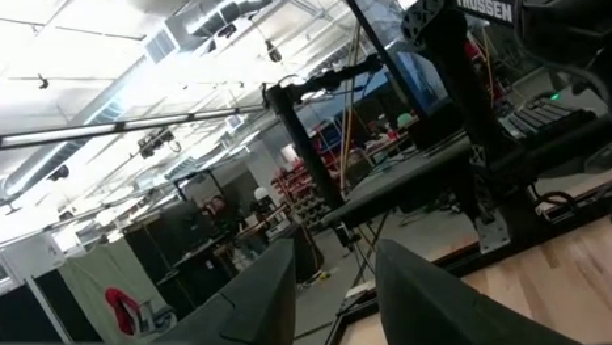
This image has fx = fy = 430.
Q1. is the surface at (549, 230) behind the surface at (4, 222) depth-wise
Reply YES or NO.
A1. NO

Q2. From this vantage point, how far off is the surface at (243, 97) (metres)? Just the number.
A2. 5.4

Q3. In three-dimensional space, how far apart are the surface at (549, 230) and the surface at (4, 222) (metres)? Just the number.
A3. 5.3

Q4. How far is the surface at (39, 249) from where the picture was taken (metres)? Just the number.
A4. 4.6

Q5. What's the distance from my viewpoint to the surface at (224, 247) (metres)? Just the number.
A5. 4.7

